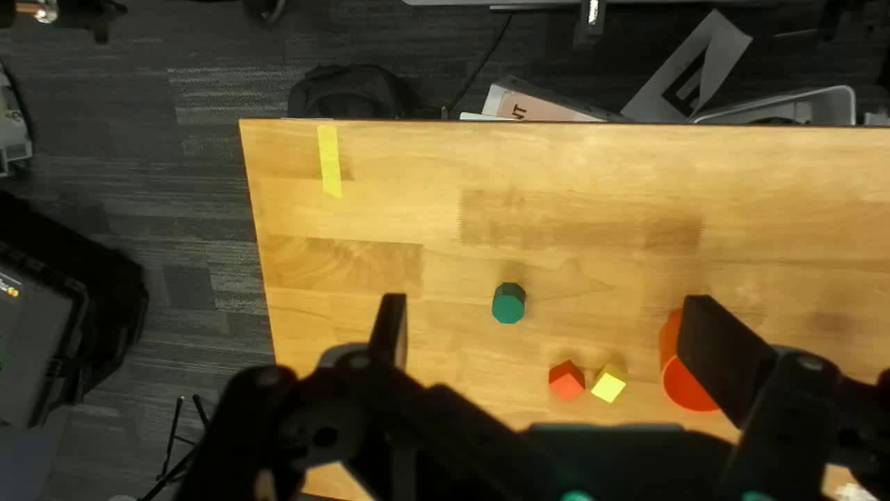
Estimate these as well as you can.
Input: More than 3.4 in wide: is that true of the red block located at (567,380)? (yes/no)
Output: no
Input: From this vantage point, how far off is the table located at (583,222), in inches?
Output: about 23.0 in
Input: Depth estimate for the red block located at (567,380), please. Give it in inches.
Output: about 24.7 in
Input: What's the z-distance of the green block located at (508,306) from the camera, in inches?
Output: about 23.4 in
